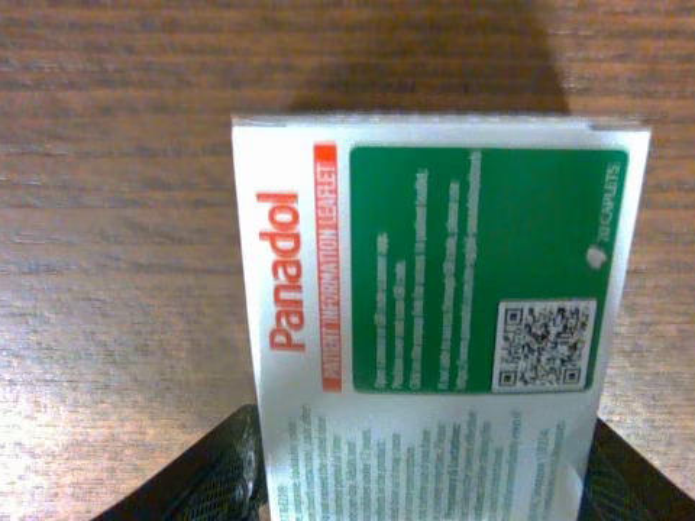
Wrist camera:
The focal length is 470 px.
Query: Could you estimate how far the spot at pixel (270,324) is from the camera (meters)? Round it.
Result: 0.06 meters.
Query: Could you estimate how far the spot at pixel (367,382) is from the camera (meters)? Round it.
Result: 0.07 meters.
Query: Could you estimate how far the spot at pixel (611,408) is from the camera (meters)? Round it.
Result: 0.09 meters.
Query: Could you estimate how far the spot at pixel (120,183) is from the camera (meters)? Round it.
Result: 0.09 meters.
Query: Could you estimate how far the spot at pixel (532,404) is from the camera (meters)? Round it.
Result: 0.06 meters.
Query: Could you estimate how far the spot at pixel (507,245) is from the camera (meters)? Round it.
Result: 0.06 meters.
